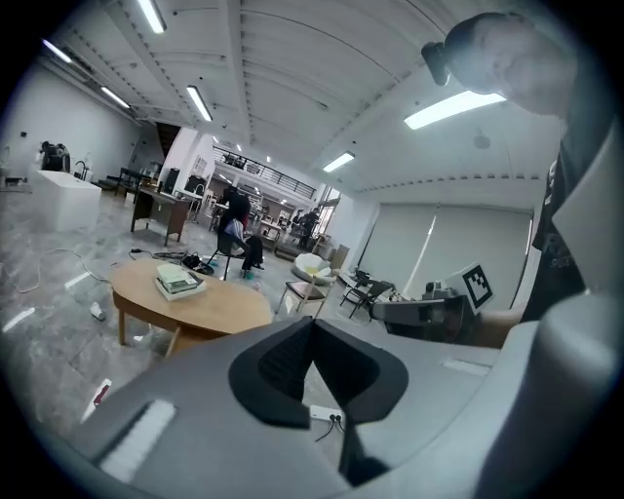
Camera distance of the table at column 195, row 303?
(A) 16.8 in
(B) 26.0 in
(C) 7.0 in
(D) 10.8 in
B
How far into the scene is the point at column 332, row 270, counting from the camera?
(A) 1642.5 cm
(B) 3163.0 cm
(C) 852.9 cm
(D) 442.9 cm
D
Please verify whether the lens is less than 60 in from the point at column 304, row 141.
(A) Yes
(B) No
B
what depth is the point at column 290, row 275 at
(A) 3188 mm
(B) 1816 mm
A
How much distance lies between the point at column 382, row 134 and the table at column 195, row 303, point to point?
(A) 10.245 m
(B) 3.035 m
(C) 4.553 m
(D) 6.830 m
B
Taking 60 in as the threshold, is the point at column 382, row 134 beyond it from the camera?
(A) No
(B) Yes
B
